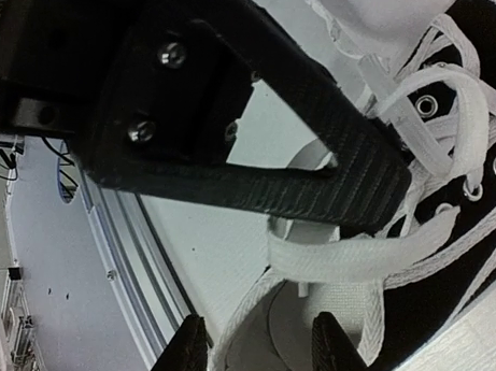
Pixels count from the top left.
Prompt: Is the shoe at column 429, row 313 positioned less than 1 inch from the arm's fingertips?
(1) No
(2) Yes
Response: 1

